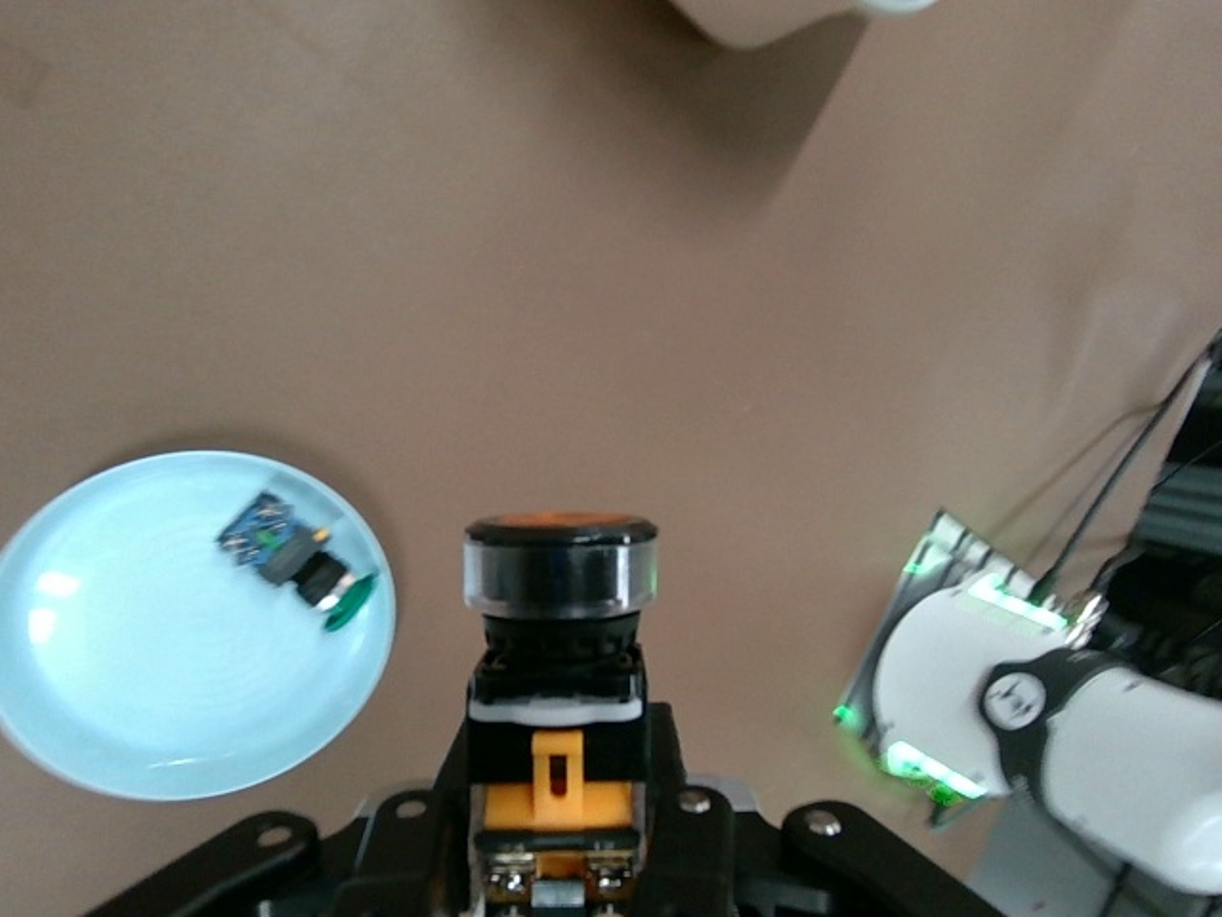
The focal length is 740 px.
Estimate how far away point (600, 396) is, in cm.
46.8
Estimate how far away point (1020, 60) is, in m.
0.57
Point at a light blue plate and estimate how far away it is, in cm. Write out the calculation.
Position in the image: (167, 677)
Edges: (197, 451), (197, 797)
Apparent span = 797 - 451 = 346 px
True span ≈ 18.3 cm
Depth = focal length * true span / apparent span = 740 * 18.3 / 346 = 39.1 cm
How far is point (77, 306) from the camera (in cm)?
34.9
